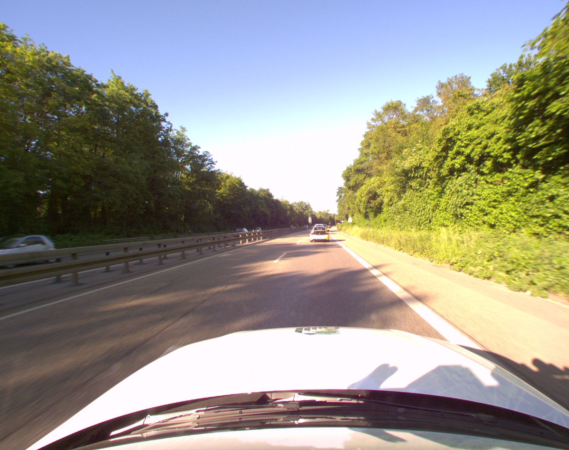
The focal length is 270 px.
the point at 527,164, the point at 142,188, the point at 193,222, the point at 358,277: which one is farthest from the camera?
the point at 193,222

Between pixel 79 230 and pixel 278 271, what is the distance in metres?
29.2

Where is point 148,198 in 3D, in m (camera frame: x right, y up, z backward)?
(-16.87, 3.23, -36.32)

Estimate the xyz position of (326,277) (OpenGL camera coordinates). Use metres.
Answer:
(1.25, -1.49, -7.73)

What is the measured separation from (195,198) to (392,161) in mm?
40884

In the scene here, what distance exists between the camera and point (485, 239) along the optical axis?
9.28 metres

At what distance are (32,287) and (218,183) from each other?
50552mm

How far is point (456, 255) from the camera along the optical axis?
30.2 feet

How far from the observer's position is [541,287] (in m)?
5.24

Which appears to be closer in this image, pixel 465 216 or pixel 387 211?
pixel 465 216

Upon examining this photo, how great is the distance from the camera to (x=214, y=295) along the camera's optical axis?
20.5 feet

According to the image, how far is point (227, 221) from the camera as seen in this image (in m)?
67.9

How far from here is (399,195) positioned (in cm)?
2463

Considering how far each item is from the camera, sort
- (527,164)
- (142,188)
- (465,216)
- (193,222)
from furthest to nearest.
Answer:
(193,222), (142,188), (465,216), (527,164)

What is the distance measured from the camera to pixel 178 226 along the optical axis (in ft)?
155

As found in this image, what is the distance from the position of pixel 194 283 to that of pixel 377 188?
28.9 m

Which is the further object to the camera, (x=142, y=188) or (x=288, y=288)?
(x=142, y=188)

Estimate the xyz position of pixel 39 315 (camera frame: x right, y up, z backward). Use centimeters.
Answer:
(-422, -155, -526)

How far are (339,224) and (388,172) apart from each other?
42793 millimetres

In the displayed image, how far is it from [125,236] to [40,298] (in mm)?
30563

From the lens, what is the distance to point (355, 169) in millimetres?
39326

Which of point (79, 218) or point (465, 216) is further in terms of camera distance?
point (79, 218)

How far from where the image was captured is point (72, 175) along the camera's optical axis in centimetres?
3155
